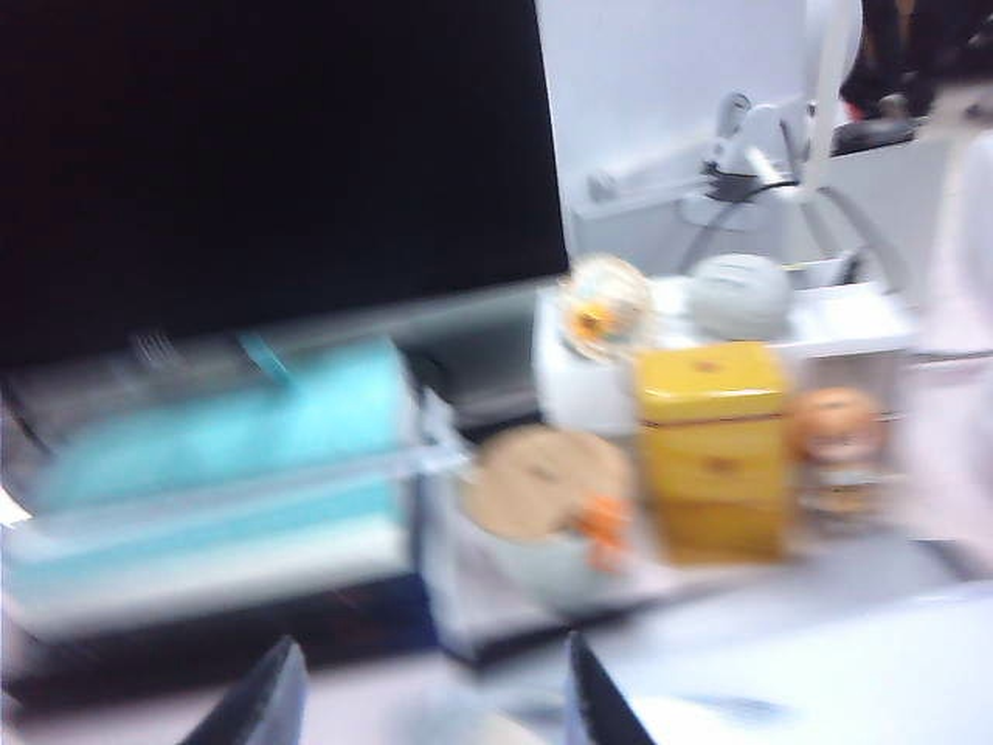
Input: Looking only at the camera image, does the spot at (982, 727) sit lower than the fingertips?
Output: yes
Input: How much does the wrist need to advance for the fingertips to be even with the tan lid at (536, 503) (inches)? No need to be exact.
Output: 10
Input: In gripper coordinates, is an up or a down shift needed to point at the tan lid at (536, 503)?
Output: down
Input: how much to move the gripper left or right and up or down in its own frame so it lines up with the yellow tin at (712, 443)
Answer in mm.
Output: 125 to the right and 172 down
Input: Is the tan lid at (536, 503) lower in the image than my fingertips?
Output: no
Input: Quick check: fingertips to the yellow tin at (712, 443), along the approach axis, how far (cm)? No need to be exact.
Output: 27
